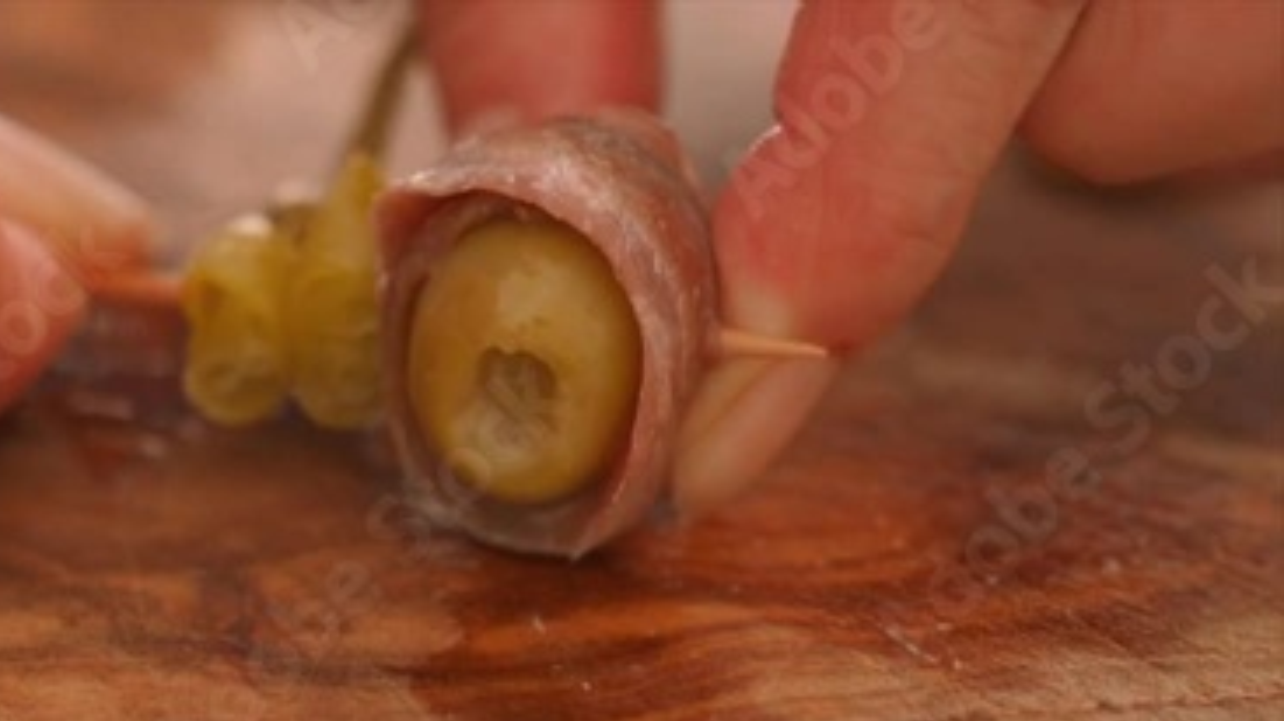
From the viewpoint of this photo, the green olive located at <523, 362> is 21.9 cm away.
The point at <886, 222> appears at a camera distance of 22.3 cm.
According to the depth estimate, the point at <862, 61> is 22.1 cm from the camera.
